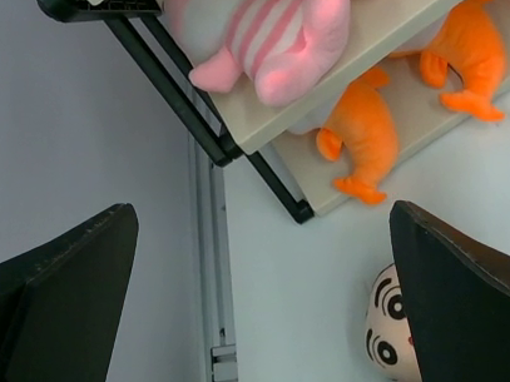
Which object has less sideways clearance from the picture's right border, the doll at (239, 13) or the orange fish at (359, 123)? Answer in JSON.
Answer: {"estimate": "the orange fish"}
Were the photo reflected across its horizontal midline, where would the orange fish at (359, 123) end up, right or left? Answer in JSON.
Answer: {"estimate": "right"}
